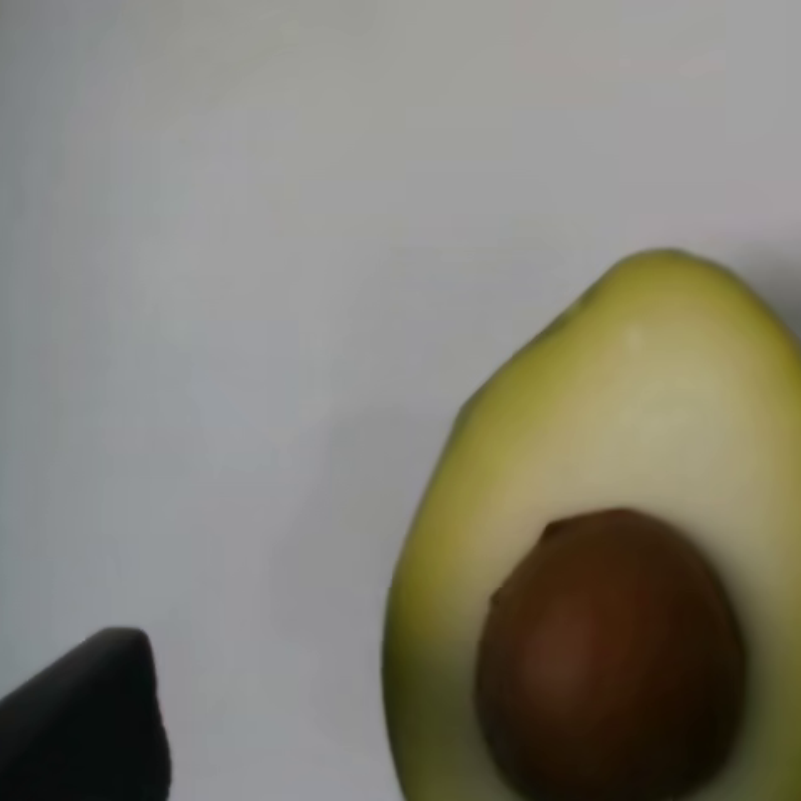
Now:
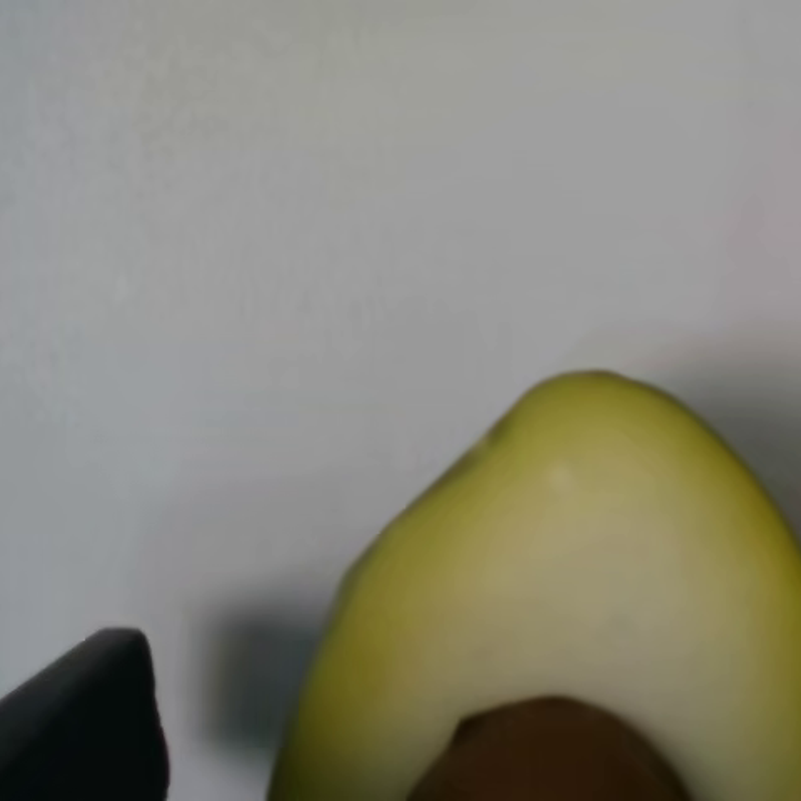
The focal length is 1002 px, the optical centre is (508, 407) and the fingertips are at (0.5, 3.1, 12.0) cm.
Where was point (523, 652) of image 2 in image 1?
[600, 471]
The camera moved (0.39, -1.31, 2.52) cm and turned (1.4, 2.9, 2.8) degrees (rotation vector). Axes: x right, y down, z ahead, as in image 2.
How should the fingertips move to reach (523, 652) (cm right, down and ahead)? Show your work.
Match in image 1: (600, 471)
Lens distortion: small
Without the rotation = (600, 471) rotated by (-1.4, -2.9, -2.8) degrees = (553, 492)
Disparity in y = 492 − 652 = -160 px
Pixels from centre = 492 − 407 = 85 px
Depth = (focal length × move down − pixels from centre × move ahead) ÷ disparity = (1002 × (-1.31) − 85 × 2.52) ÷ (-160) = (-1312.62 − 214.2) ÷ (-160) = -1526.82 ÷ (-160) = 9.5 cm
Right of the camera = (x − centre x) × depth ÷ focal length = (523 − 508) × 9.5 ÷ 1002 = 0.1 cm
Down from the camera = (y − centre y) × depth ÷ focal length = (652 − 407) × 9.5 ÷ 1002 = 2.3 cm
From the fingertips = (right, down, depth) − fingertips = (0.1, 2.3, 9.5) − (0.5, 3.1, 12.0) = (-0.4, -0.8, -2.5) cm
Between the fingers? maybe
